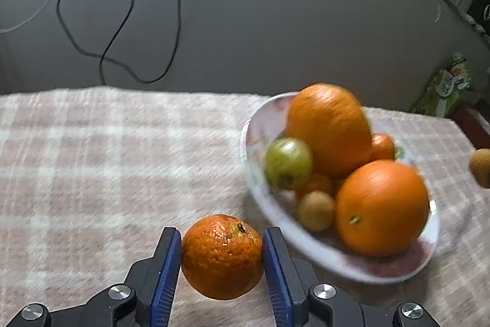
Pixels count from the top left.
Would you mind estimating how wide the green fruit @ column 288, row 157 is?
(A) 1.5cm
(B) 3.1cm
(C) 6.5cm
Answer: (B) 3.1cm
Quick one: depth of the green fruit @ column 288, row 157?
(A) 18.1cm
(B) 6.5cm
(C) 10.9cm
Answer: (A) 18.1cm
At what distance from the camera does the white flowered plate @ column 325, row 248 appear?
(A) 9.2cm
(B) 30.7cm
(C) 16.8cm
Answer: (C) 16.8cm
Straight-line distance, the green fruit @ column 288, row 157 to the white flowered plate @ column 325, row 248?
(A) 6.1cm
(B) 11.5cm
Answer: (A) 6.1cm
